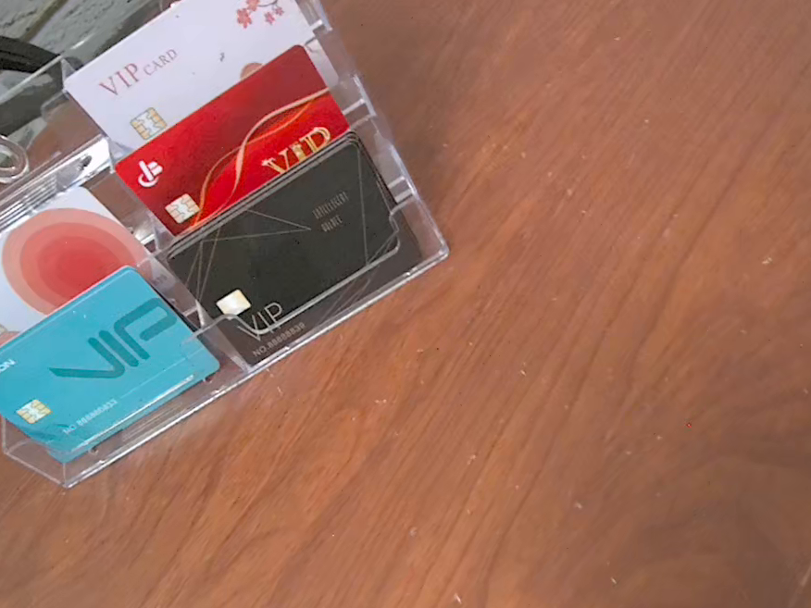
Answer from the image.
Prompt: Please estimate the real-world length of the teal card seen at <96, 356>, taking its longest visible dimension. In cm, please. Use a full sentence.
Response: Tip to tip, the teal card seen at <96, 356> measures about 8.5 centimeters.

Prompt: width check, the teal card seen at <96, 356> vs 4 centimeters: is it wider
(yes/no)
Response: yes

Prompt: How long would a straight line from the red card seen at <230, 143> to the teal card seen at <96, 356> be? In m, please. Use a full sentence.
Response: The actual distance between the red card seen at <230, 143> and the teal card seen at <96, 356> is close to 0.096 meters.

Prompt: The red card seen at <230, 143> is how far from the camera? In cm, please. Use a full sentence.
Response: From the viewpoint of this photo, the red card seen at <230, 143> is 24.5 centimeters away.

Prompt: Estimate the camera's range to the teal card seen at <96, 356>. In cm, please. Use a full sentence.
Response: The teal card seen at <96, 356> has a depth from the camera of 25.1 centimeters.

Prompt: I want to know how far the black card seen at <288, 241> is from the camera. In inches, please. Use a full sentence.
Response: The range from the camera to the black card seen at <288, 241> is 9.8 inches.

